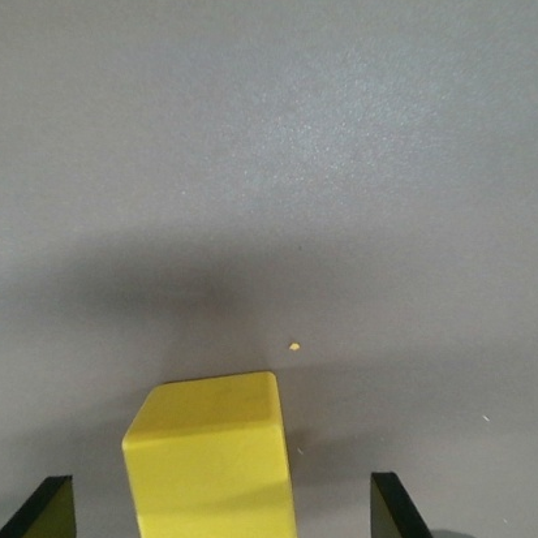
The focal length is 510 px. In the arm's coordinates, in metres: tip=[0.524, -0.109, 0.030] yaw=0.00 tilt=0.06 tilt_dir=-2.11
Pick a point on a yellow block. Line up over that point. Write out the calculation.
Yellow block: pixel (205, 453)
Spot straight below the gripper: (222, 483)
Gap right in the picture ≈ -0.005 m
Gap up in the picture ≈ 0.011 m
Picture right, in the arm's axes = (cos(yaw), sin(yaw)) = (cos(0.00), sin(0.00)) = (1.000, 0.000)
Picture up, in the arm's axes = (-sin(yaw), cos(yaw)) = (0.000, 1.000)
Move = gap right · picture right + gap up · picture up = -0.005 · (1.000, 0.000) + 0.011 · (0.000, 1.000) = (-0.005, 0.011) m
New position = tip + move = (0.524, -0.109) + (-0.005, 0.011) = (0.519, -0.098) m
Distance to move = √((-0.005)² + 0.011²) = 0.012 m
Already lined up (within 0.02 m)? 0.012 < 0.02, so yes
